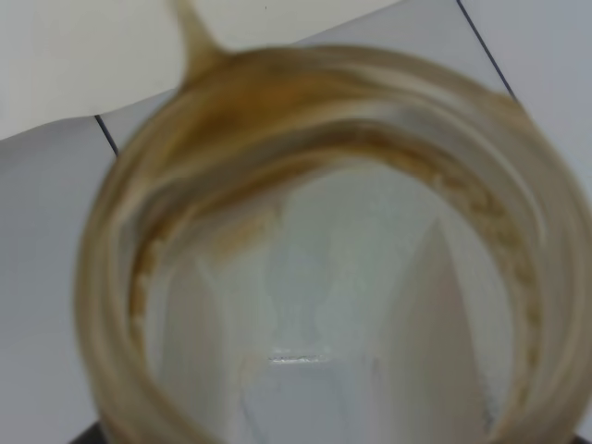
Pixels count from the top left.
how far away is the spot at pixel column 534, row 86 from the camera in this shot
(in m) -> 0.557 m.
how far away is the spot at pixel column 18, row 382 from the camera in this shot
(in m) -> 0.439 m.
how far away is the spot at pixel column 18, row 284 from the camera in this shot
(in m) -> 0.460 m.
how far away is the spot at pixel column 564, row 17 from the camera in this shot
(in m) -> 0.586 m.
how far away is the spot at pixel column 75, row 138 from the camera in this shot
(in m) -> 0.480 m.
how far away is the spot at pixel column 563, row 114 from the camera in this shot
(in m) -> 0.552 m.
